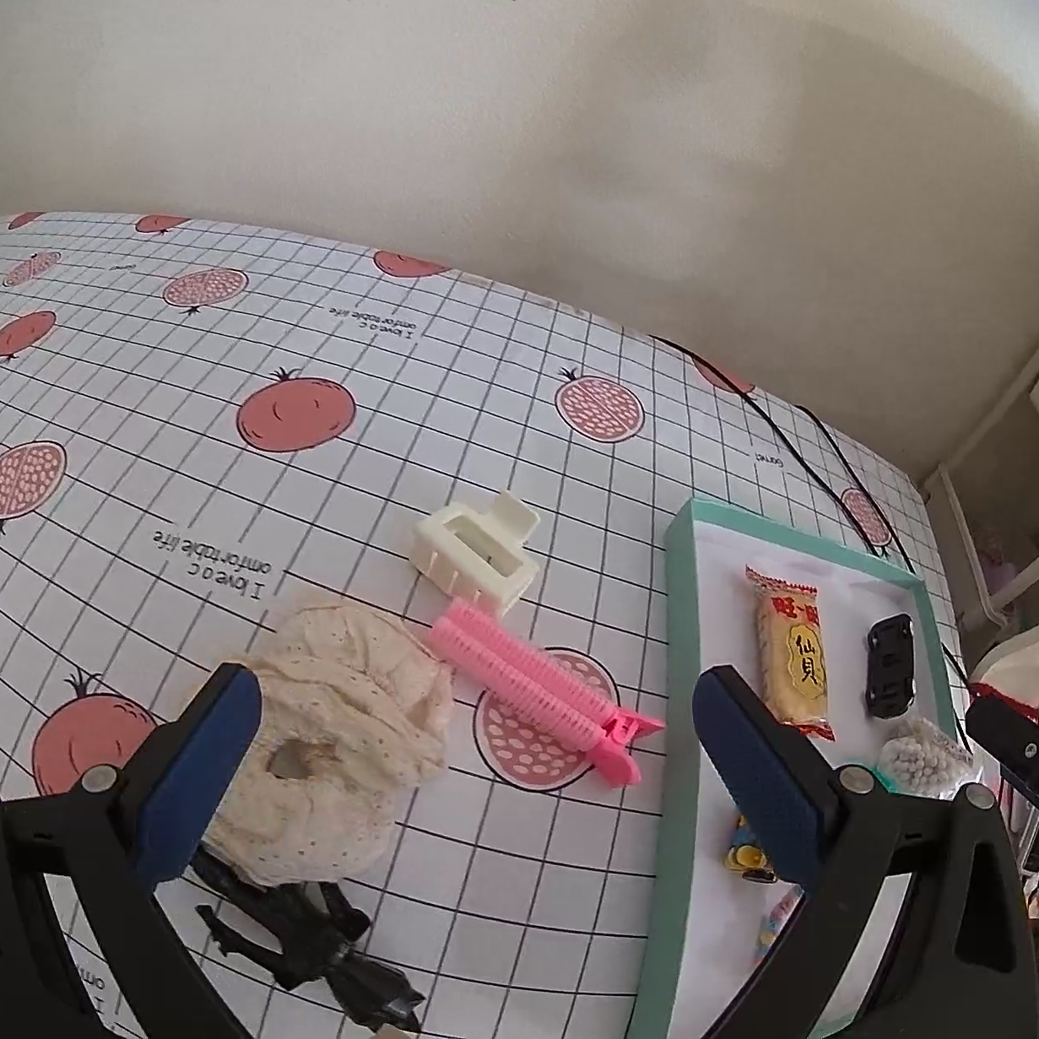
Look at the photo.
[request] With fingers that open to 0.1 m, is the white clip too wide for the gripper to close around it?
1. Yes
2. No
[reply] 2.
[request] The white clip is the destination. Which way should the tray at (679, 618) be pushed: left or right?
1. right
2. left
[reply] 2.
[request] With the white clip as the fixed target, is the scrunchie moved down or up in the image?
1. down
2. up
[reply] 2.
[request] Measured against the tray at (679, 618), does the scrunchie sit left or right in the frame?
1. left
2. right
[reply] 1.
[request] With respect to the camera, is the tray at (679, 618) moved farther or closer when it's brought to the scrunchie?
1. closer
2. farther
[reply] 1.
